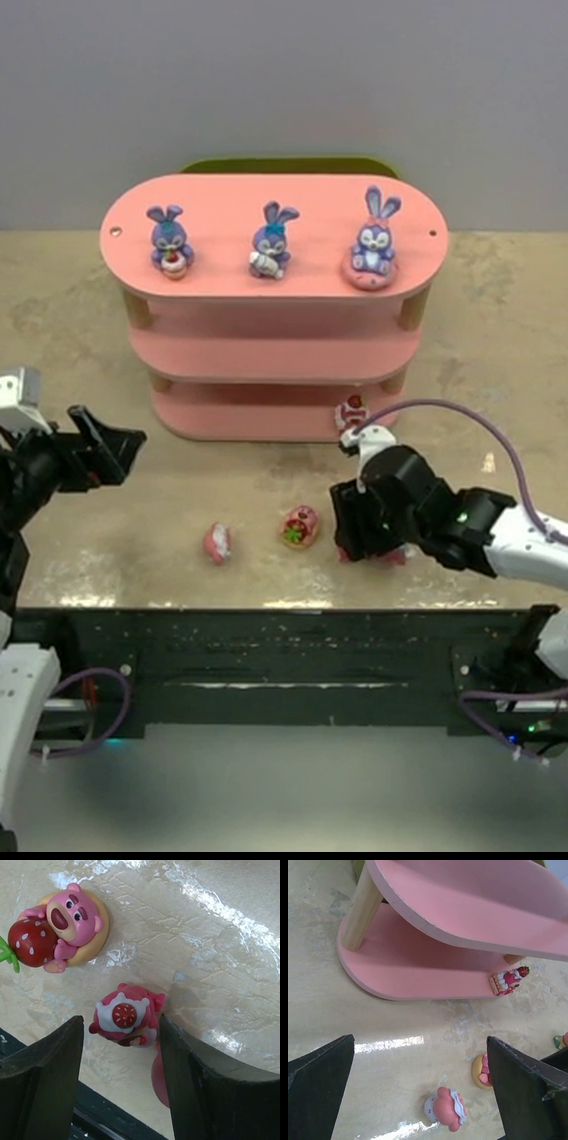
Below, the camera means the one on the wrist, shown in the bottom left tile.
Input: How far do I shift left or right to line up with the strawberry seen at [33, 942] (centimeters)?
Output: My estimate is 5 centimeters to the left.
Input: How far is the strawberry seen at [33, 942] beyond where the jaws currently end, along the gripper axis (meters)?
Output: About 0.03 meters along the axis.
